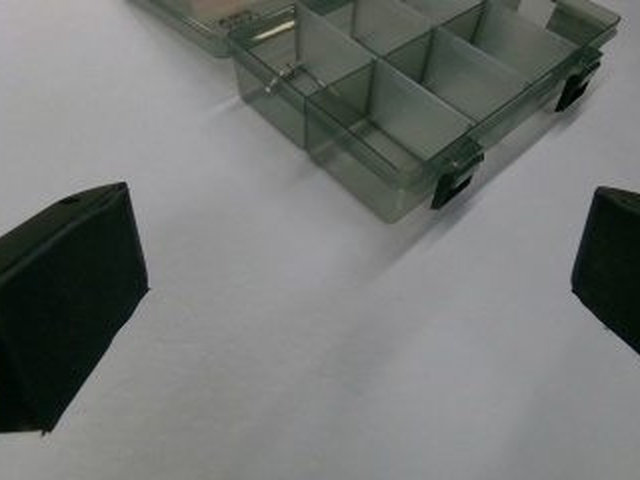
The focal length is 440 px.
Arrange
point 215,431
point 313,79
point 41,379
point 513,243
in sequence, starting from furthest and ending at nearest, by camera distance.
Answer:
point 313,79, point 513,243, point 215,431, point 41,379

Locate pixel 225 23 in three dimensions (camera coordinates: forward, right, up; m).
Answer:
(0.277, -0.060, 0.138)

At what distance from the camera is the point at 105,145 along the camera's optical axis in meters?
0.238

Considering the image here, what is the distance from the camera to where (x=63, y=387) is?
0.066 m

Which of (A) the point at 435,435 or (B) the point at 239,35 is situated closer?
(A) the point at 435,435

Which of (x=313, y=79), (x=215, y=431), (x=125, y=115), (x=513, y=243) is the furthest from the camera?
(x=313, y=79)

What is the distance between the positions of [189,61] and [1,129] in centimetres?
11.2

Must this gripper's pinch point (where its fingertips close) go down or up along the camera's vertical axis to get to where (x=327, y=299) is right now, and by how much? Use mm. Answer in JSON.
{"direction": "down", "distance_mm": 31}

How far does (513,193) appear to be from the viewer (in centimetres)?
23.1

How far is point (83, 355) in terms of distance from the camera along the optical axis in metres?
0.071

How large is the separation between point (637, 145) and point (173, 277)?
0.276 m

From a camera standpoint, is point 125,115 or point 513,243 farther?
point 125,115

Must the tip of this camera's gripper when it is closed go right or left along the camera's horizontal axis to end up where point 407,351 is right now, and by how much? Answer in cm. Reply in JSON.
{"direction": "right", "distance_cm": 2.9}

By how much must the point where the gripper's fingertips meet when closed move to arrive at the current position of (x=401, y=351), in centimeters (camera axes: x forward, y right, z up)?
(7.5, 2.6, -5.2)

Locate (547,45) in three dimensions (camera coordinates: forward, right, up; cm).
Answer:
(24.5, 13.1, 11.3)

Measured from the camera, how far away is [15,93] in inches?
10.06

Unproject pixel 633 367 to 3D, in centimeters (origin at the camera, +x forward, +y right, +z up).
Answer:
(18.3, 13.6, -5.5)

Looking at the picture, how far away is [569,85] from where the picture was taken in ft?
0.807

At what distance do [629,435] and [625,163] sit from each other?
6.17 inches

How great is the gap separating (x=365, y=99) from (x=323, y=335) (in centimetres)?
13.2

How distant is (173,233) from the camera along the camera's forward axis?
0.210 metres

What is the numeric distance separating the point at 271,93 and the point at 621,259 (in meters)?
0.190

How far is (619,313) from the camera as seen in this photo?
7.7cm

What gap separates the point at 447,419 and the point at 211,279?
116 millimetres

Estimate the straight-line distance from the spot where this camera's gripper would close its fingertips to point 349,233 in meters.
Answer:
0.106

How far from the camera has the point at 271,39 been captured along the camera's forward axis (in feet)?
0.829

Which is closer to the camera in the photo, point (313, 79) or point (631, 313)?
point (631, 313)
